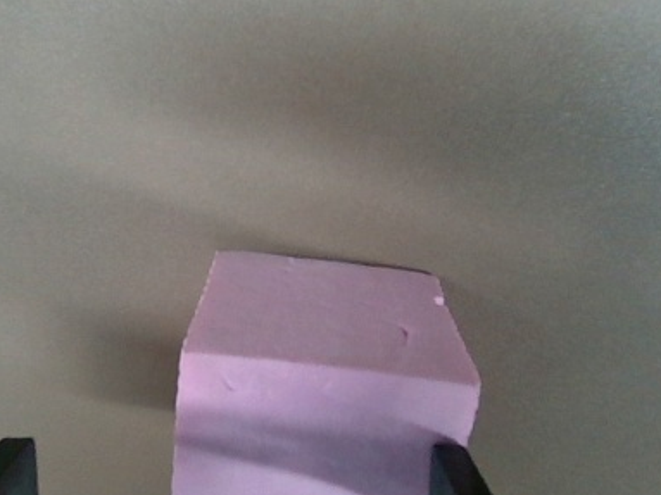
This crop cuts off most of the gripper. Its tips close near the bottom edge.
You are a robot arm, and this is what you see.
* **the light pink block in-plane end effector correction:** Right: 2.1 centimetres; up: 3.3 centimetres.
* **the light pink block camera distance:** 14.2 centimetres.
